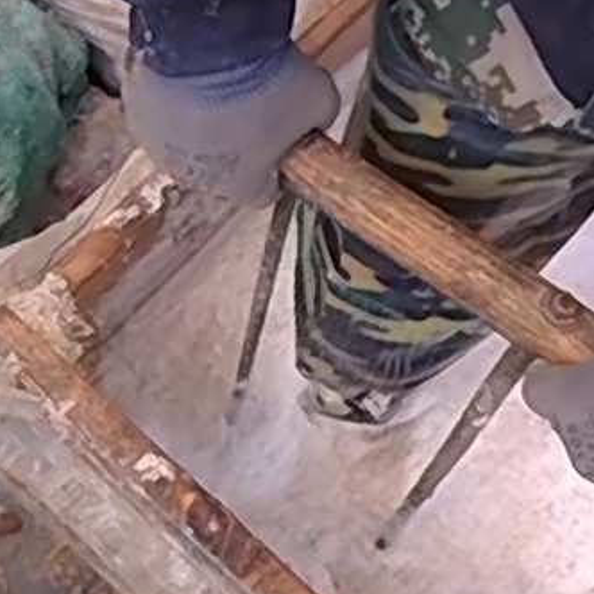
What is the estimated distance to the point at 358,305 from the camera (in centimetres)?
70.0

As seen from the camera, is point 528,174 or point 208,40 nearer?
point 208,40

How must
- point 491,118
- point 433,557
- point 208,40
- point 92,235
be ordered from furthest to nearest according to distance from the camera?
point 433,557 > point 92,235 > point 491,118 > point 208,40

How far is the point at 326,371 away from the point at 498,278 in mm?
320

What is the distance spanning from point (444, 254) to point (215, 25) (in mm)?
162

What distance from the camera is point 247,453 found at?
1022mm

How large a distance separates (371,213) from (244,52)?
0.108 meters

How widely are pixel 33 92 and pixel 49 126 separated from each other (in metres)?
0.069

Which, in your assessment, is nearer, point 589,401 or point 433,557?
point 589,401

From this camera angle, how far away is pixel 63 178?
80.94 inches

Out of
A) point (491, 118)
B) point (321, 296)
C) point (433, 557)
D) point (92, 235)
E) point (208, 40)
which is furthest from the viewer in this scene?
point (433, 557)

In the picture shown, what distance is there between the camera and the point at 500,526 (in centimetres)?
103.2

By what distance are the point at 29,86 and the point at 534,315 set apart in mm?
1485

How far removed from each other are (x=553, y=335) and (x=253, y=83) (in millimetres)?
194

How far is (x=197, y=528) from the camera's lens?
2.550 feet

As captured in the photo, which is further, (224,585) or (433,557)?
(433,557)

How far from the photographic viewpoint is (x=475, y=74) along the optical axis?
544 mm

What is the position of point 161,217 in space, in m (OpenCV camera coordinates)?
(-0.124, -0.073, 0.906)

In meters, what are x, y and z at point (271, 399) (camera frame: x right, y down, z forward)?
(-0.028, 0.106, 1.041)

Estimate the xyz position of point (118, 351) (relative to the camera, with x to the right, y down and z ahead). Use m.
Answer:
(-0.187, 0.057, 1.039)

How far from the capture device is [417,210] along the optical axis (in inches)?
20.45

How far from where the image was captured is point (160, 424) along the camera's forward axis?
40.24 inches

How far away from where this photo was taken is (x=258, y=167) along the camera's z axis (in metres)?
0.515
